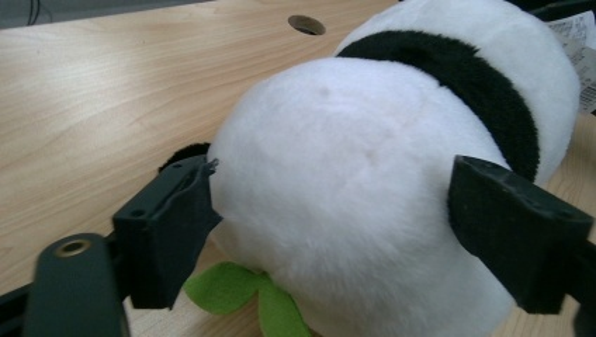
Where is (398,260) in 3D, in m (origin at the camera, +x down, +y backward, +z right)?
(0.028, -0.091, 0.031)

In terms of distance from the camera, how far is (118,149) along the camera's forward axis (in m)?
0.196

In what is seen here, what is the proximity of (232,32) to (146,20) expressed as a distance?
83 mm

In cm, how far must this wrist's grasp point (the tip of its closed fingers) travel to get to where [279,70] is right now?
21.3

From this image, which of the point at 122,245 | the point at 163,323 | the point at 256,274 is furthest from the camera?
the point at 163,323

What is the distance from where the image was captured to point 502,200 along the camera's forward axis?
7.2cm

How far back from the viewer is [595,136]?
15.15 inches

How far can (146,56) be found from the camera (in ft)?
0.857

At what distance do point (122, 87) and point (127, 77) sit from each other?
0.041 ft

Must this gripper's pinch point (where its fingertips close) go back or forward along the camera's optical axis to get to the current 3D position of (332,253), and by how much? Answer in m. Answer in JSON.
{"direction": "back", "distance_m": 0.019}

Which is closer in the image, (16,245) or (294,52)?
(16,245)

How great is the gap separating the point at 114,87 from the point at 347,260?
22.4 cm

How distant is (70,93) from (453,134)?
0.246 metres

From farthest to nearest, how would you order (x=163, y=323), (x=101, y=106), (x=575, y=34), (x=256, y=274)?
(x=575, y=34)
(x=101, y=106)
(x=163, y=323)
(x=256, y=274)

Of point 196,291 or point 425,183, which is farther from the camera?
point 196,291

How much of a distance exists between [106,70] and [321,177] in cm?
22.8

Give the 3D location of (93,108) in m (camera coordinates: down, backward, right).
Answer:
(-0.041, -0.212, -0.142)

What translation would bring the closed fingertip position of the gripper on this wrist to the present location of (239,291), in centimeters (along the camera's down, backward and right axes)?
(4.2, -0.7, -3.3)

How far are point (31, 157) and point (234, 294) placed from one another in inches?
6.06

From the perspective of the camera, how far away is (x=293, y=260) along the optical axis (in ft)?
0.321

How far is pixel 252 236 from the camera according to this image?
0.103 m

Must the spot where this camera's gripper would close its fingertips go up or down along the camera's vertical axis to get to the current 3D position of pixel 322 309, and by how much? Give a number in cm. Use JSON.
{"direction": "down", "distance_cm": 3.9}

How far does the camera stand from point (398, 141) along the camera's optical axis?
10.2cm

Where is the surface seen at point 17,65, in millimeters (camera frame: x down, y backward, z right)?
(-75, -220, -202)

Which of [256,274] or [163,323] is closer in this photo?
[256,274]

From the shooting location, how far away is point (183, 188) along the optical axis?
80 mm

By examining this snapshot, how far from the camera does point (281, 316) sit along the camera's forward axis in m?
0.101
